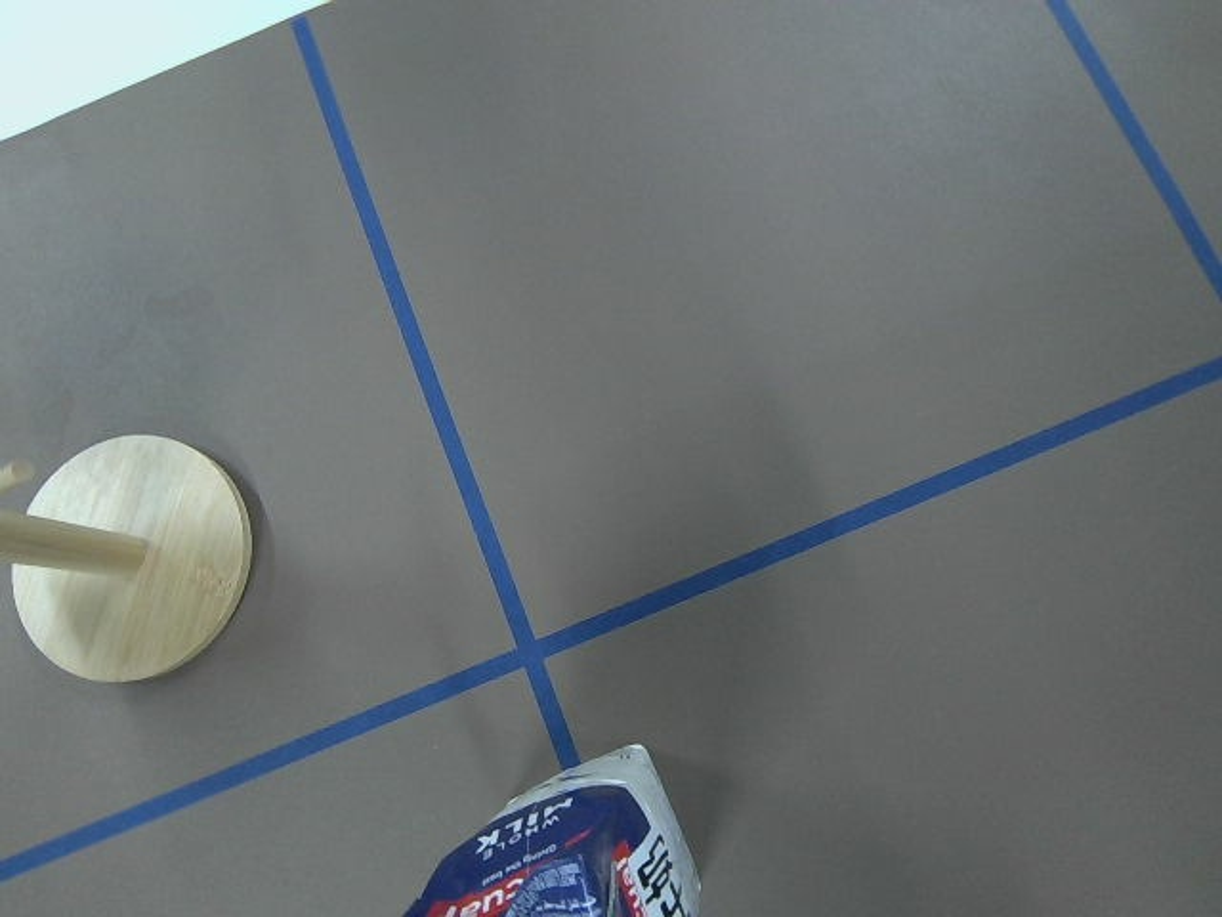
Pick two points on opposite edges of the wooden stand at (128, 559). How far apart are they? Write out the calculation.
Physical size ≈ 12.9 cm
Edges: (19, 614), (243, 502)
Size in pixels = √((243 − 19)² + (614 − 502)²) = 250 px
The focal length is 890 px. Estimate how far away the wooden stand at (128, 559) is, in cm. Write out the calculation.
Distance = focal length × physical size ÷ size in pixels = 890 × 12.9 ÷ 250 = 45.9 cm
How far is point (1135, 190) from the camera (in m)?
0.47
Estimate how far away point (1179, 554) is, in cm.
43.0
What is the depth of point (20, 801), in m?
0.45
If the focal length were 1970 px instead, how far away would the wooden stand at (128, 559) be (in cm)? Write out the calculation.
Distance = focal length × physical size ÷ size in pixels = 1970 × 12.9 ÷ 250 = 101.7 cm
